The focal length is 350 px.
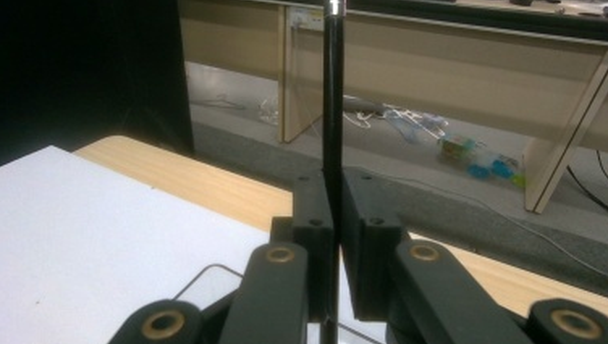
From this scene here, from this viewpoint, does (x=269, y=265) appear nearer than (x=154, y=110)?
Yes

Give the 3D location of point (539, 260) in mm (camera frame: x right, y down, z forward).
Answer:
(869, 329, 1296)

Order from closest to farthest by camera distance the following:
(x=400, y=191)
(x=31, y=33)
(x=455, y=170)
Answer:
(x=31, y=33) < (x=400, y=191) < (x=455, y=170)

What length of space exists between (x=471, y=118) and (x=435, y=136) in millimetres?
614

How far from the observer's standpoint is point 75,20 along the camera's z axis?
0.980 metres

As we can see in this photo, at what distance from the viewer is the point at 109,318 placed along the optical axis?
273 millimetres

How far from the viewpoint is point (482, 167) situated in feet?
5.791

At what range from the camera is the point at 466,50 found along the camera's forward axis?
1.321m

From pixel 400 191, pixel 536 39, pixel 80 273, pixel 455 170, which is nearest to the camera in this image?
pixel 80 273

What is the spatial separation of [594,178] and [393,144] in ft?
3.195

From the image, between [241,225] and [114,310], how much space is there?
13.8cm

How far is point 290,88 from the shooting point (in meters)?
1.751

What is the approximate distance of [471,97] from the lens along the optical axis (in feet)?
4.589

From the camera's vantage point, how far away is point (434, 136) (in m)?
2.048

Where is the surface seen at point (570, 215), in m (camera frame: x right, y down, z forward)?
(1.140, 0.188, 1.505)

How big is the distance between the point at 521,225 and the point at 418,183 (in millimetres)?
448

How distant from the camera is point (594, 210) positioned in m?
1.539

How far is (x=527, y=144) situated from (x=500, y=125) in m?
0.621

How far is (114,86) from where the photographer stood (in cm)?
115.9

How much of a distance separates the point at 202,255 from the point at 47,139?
3.198 feet

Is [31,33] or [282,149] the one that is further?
[282,149]

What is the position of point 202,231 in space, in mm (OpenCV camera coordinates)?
(-104, 61, 359)

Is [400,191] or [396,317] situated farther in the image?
[400,191]
